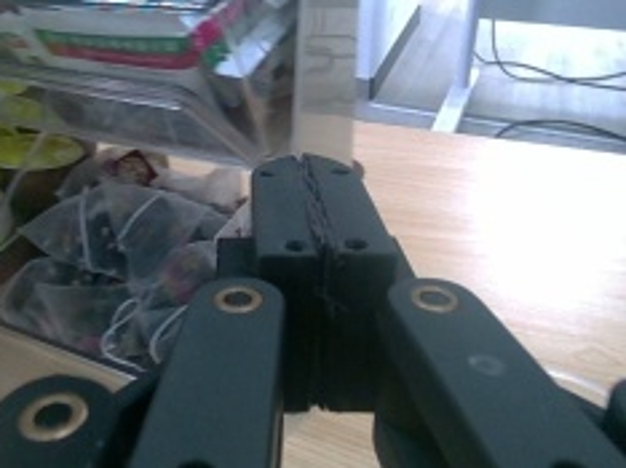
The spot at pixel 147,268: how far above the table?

0.061 m

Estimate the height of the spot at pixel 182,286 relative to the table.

0.069 m

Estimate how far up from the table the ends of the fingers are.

0.183 m

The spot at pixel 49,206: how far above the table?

0.077 m

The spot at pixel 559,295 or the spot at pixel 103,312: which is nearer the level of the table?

The spot at pixel 559,295

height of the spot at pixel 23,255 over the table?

0.063 m

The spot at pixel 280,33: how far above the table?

0.175 m

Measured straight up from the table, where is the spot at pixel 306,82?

0.156 m

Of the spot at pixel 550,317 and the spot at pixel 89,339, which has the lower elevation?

The spot at pixel 550,317

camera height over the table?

0.250 m

